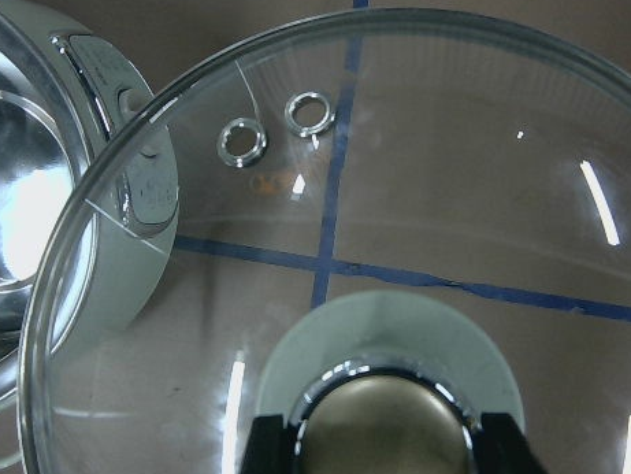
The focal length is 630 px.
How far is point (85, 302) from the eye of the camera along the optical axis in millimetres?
361

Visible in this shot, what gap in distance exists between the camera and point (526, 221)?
1.351 ft

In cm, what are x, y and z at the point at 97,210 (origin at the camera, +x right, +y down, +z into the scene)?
(-7.2, -0.9, 21.4)

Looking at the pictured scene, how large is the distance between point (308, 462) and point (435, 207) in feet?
0.944

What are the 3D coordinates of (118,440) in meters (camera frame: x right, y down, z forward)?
(-0.119, 0.123, 0.392)

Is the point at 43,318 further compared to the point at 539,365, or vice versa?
the point at 539,365

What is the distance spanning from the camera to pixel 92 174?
20.8 cm

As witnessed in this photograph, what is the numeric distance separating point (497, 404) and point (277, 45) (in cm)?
12.8

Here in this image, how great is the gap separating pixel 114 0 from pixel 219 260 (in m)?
0.192

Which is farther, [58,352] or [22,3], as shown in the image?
[22,3]

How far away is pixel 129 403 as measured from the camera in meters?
0.393

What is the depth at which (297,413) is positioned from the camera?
0.149m

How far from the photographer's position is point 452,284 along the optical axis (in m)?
0.432

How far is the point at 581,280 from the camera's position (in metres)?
0.422

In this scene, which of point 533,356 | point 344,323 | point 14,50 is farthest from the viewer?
point 533,356

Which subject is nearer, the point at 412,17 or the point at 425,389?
the point at 425,389

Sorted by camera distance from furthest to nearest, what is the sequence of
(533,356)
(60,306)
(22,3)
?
(533,356)
(22,3)
(60,306)

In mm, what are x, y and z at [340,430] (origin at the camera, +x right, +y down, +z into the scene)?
(6, 43, 144)

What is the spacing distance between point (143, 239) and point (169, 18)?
0.546ft

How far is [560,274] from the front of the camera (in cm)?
42.4

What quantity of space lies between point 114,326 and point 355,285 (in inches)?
6.20

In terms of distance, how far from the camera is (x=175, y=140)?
22.8 centimetres

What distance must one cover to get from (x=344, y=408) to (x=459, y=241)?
297 mm
